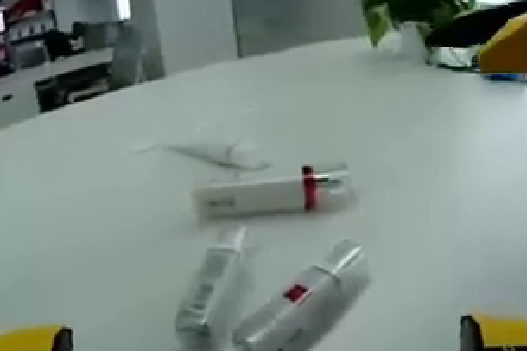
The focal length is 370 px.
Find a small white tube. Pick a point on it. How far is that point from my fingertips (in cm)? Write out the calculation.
Where the fingertips would meet: pixel (258, 300), depth ~ 12.4 cm
Small white tube: pixel (322, 187), depth ~ 37.7 cm
Ahead = object depth - fingertip depth = 37.7 - 12.4 = 25.3 cm
Right of the fingertips ~ 6.1 cm
Down from the fingertips ~ -2.0 cm
Distance = sqrt(ahead**2 + right**2 + down**2) = sqrt(25.3**2 + 6.1**2 + (-2.0)**2) = 26.1 cm
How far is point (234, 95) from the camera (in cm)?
84.0
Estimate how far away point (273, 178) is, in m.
0.370
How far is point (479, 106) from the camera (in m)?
0.632
